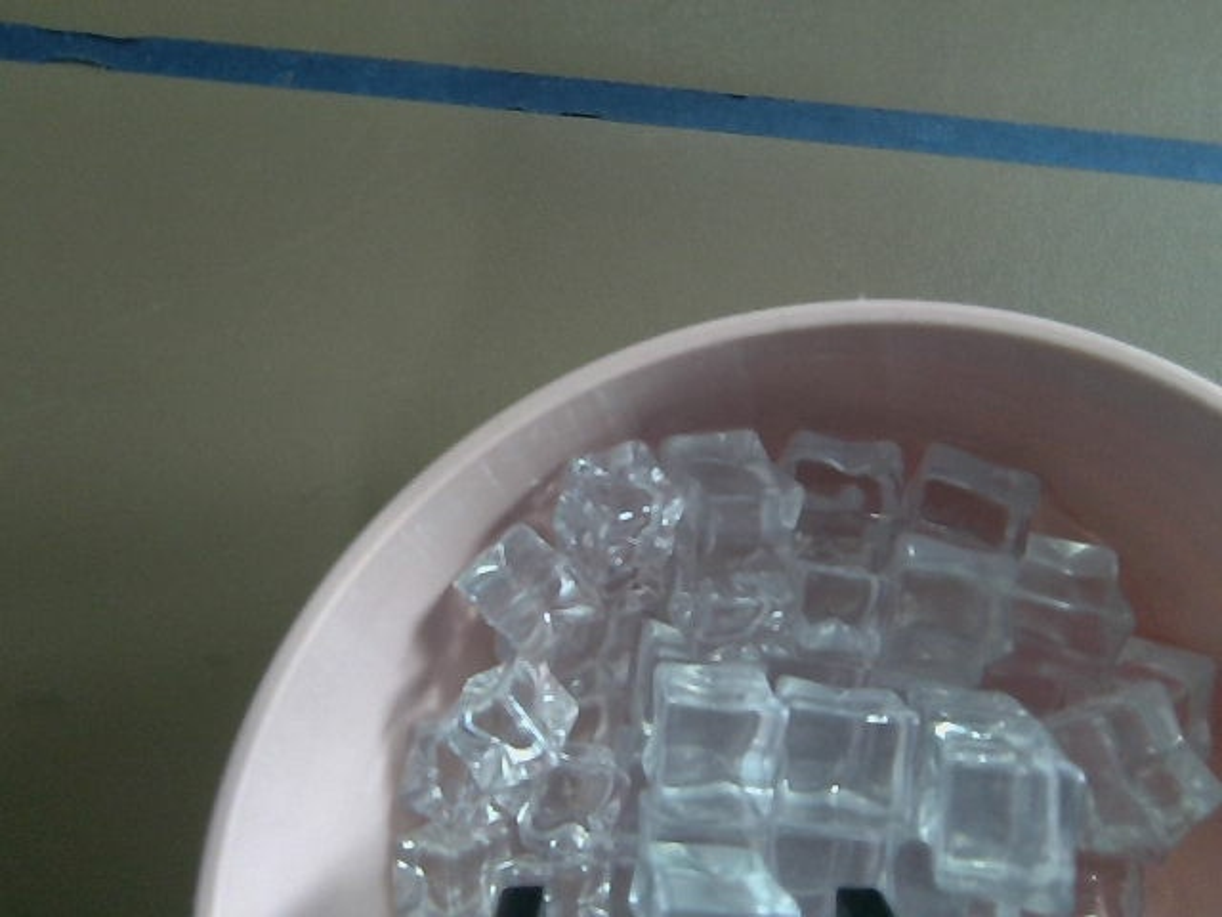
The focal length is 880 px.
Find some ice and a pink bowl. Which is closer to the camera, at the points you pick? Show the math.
Ice: pixel (969, 501), depth ≈ 17.8 cm
Pink bowl: pixel (1117, 428), depth ≈ 14.6 cm
Comparison: 14.6 < 17.8
Answer: pink bowl
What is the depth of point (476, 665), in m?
0.181
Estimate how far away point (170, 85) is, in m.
0.231
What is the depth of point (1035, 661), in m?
0.172
